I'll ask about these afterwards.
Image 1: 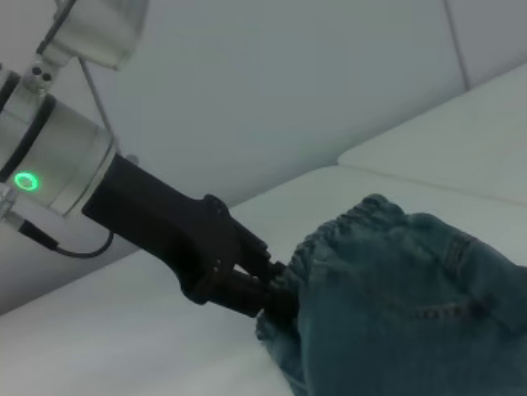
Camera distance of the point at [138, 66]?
35.3 inches.
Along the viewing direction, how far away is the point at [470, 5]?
41.0 inches.
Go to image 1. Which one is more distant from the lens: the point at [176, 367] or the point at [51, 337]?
The point at [51, 337].
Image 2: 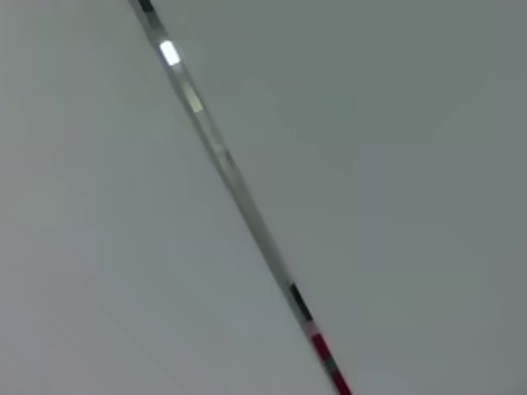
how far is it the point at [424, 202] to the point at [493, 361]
5.1 inches.
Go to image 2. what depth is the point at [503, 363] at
36.1 inches.
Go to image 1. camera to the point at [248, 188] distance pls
38.2 inches.
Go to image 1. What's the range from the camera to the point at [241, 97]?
37.3 inches.
